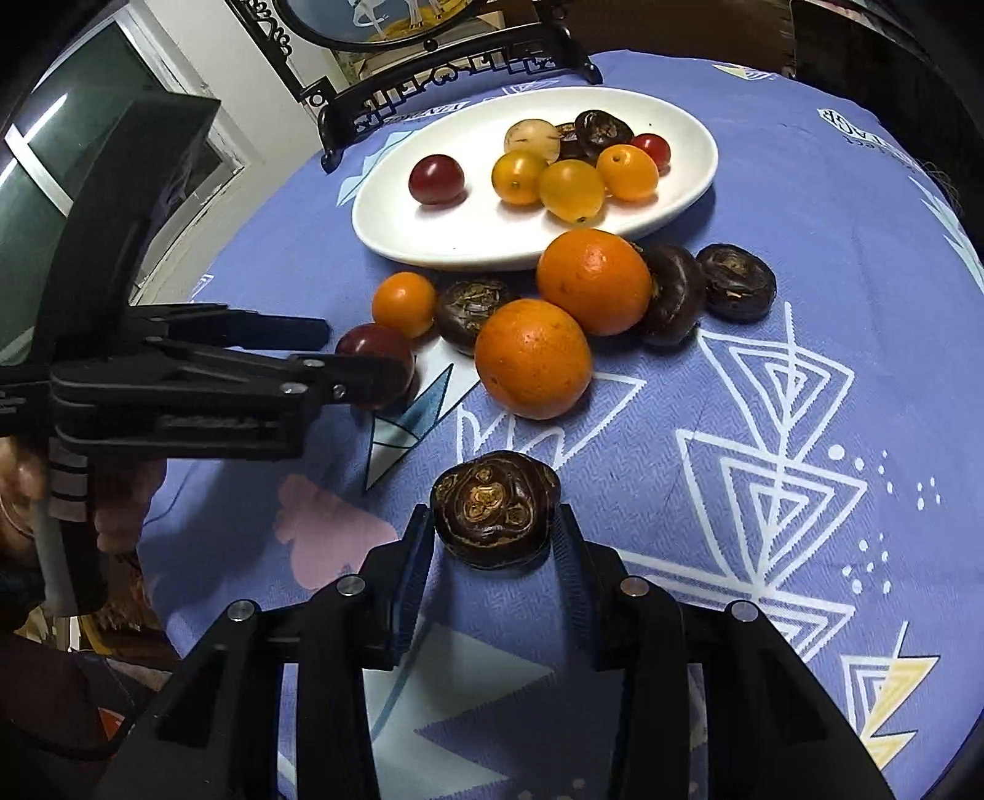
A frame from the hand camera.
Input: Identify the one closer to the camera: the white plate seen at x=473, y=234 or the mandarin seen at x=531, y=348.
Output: Between the white plate seen at x=473, y=234 and the mandarin seen at x=531, y=348, the one that comes first in depth is the mandarin.
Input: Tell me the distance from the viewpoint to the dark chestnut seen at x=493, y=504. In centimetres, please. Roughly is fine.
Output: The camera is separated from the dark chestnut seen at x=493, y=504 by 11cm.
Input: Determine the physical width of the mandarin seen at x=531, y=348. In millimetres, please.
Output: The mandarin seen at x=531, y=348 is roughly 43mm across.
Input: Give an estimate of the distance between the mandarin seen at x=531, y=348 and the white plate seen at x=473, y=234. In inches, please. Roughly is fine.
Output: distance from the mandarin seen at x=531, y=348 to the white plate seen at x=473, y=234 is roughly 5in
